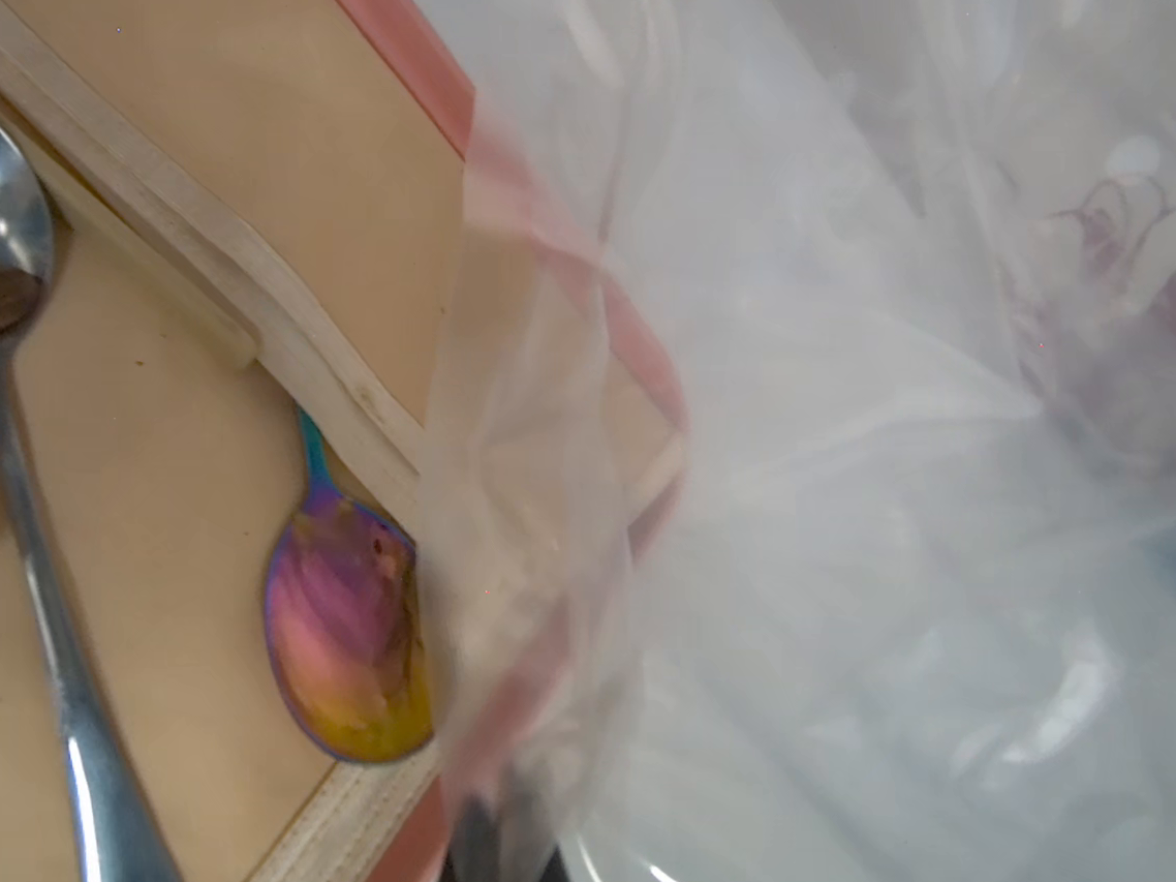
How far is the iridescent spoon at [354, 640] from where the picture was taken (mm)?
Approximately 149 millimetres

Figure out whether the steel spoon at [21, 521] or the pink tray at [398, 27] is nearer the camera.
The steel spoon

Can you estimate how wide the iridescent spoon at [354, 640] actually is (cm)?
Approximately 3.3 centimetres

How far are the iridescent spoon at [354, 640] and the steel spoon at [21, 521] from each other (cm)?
Approximately 6.8 centimetres

